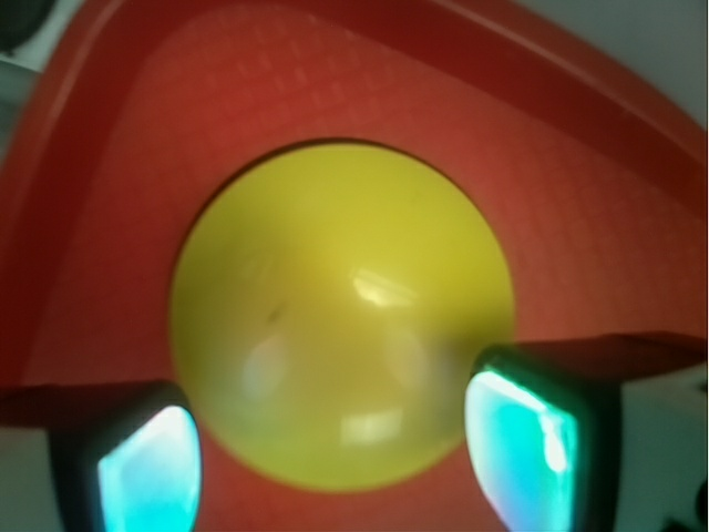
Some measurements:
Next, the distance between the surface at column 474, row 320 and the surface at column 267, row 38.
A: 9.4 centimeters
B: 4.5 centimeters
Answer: A
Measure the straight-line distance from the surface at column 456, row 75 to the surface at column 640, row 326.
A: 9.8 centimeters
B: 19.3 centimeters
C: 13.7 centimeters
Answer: A
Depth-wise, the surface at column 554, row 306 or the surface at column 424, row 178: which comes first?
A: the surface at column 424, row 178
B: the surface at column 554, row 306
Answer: A
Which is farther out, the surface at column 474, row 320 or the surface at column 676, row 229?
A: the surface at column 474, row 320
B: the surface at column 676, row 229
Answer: B
